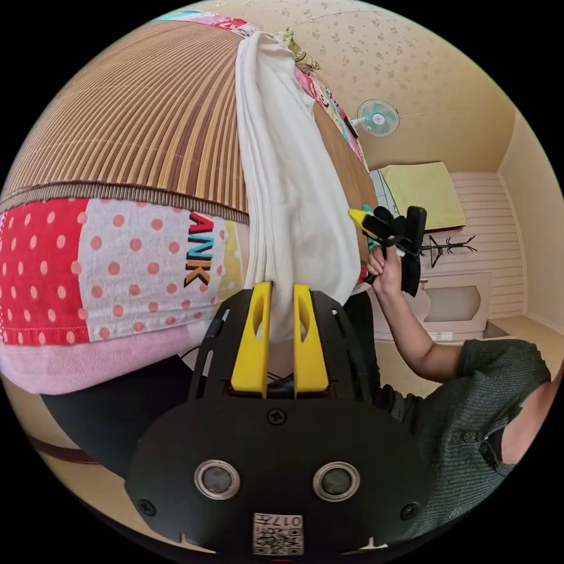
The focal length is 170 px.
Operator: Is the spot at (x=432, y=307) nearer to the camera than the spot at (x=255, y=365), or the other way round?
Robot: the spot at (x=255, y=365)
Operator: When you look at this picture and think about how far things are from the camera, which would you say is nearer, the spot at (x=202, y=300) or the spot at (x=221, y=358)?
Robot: the spot at (x=221, y=358)
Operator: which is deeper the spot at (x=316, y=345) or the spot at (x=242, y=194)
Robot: the spot at (x=242, y=194)
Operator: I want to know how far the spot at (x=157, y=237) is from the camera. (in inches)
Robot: 4.6 inches
